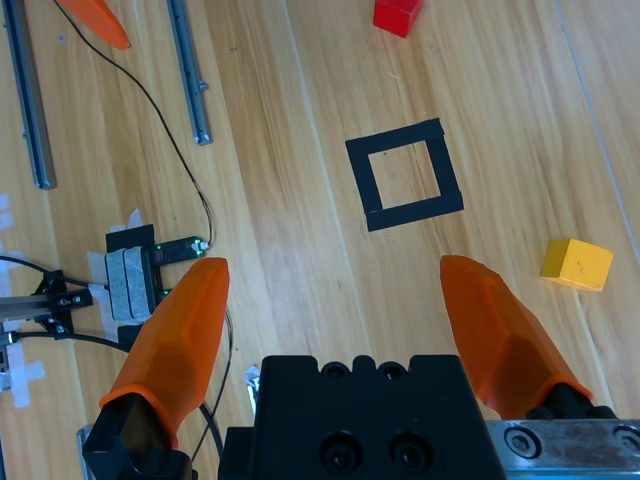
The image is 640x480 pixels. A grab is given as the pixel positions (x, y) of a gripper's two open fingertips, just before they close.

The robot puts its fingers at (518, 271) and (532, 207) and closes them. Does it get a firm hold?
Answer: No

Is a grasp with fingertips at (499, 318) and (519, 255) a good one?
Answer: No

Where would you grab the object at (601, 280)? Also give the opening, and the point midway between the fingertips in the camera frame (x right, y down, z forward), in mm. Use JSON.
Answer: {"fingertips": [[523, 271], [612, 263]], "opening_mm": 88, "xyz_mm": [246, 19, 386]}

